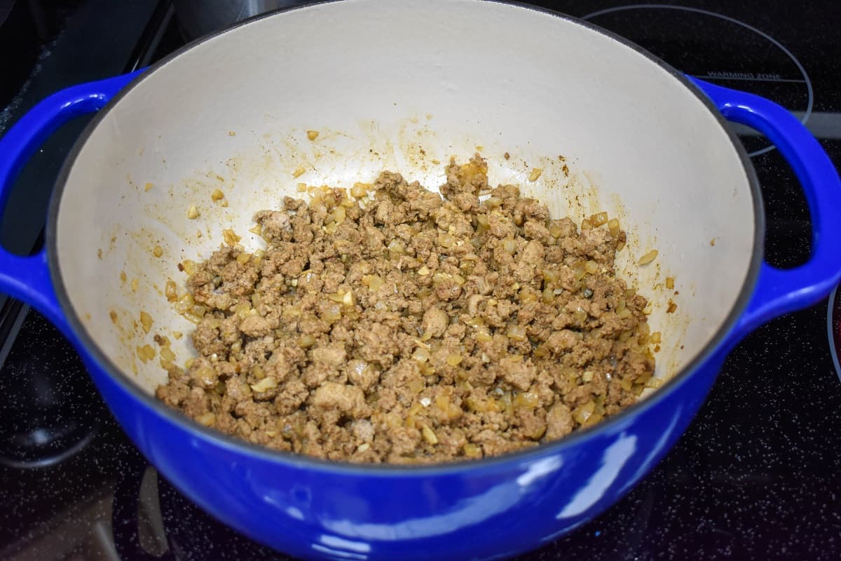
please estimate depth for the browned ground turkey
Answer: 536 mm
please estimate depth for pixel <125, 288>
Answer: 522 mm
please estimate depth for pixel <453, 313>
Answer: 546 mm
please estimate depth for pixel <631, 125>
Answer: 543 mm
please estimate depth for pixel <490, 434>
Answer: 484 mm
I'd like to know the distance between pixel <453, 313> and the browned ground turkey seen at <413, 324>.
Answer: 21 mm
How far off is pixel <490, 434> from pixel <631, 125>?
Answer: 156 mm
